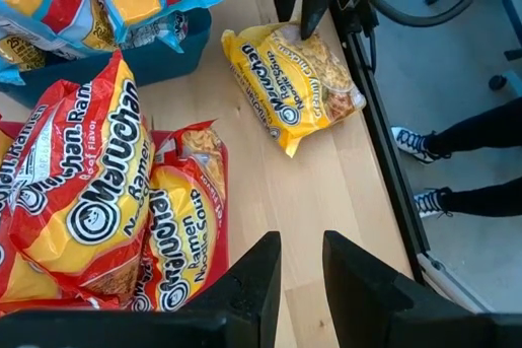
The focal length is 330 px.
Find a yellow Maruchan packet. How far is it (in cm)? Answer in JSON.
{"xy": [299, 87], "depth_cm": 33.0}
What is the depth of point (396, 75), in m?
1.511
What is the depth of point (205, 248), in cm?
21.7
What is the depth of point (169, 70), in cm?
31.5
